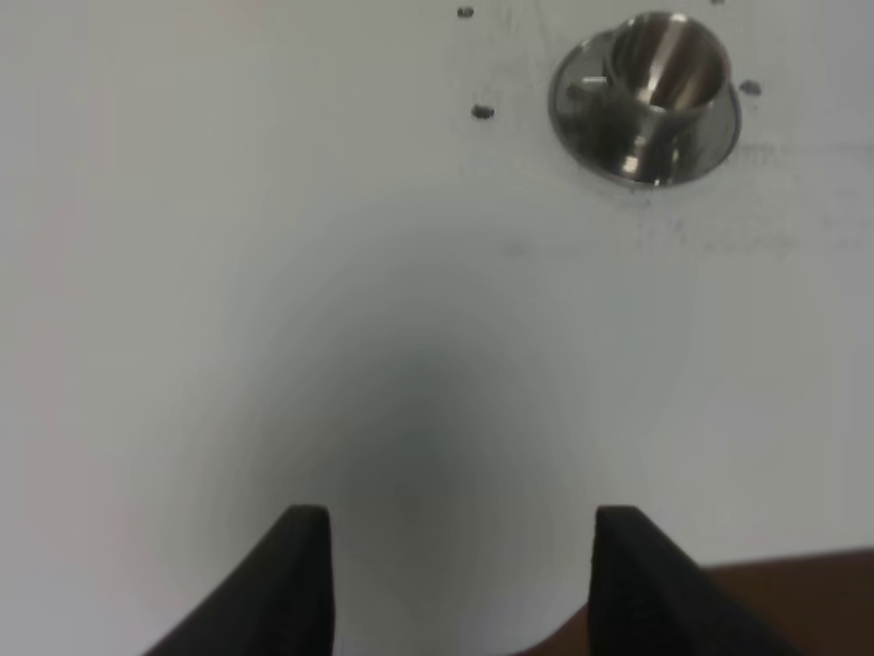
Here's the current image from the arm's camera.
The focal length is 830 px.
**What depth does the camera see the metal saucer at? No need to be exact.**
Maybe 40 centimetres.

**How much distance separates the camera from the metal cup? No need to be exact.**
Its depth is about 38 centimetres.

